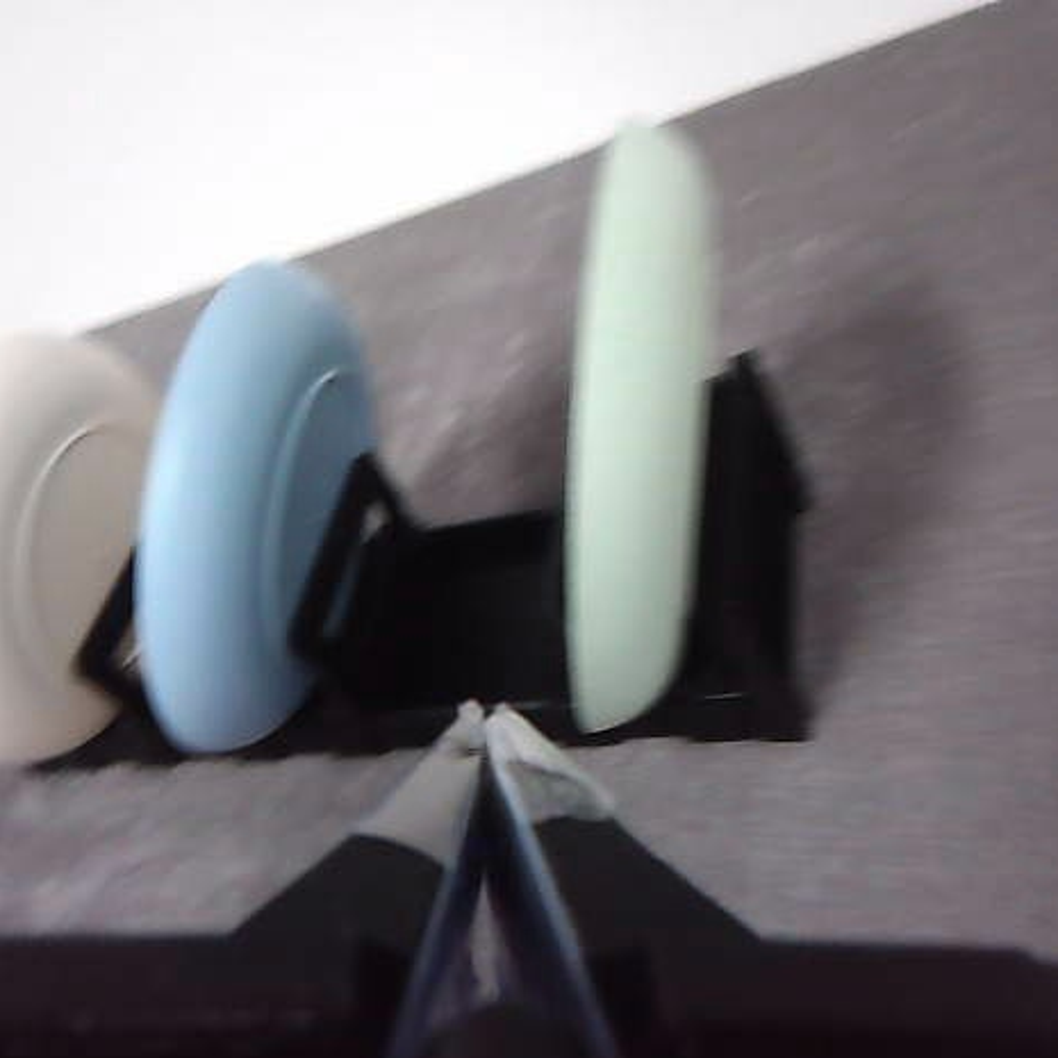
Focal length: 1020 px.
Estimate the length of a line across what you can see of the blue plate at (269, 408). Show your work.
True span ≈ 18.1 cm
Edge pixels: (186, 749), (306, 272)
Span in the image = √((306 − 186)² + (749 − 272)²) = 492 px
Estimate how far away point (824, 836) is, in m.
0.327
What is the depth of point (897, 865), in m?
0.311
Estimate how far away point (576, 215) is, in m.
0.657
